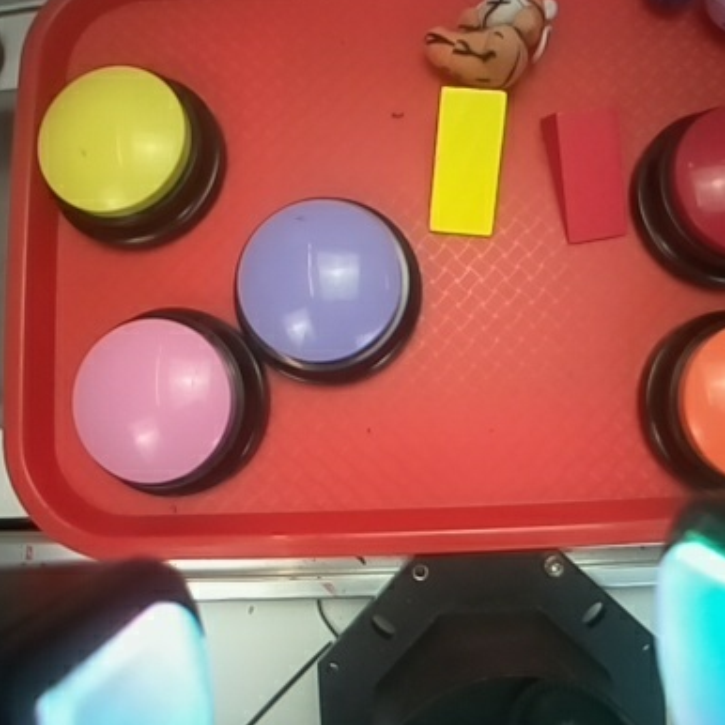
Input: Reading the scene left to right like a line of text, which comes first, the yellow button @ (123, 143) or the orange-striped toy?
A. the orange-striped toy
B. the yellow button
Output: B.
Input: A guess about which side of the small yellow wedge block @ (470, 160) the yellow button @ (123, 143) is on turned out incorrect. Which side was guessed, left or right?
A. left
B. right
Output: B.
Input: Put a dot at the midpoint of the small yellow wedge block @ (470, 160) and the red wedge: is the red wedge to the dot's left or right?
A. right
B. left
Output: A.
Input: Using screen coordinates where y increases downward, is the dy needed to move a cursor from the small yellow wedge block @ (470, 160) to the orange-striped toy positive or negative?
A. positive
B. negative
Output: B.
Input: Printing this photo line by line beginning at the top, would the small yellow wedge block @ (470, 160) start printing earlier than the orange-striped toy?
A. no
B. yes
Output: A.
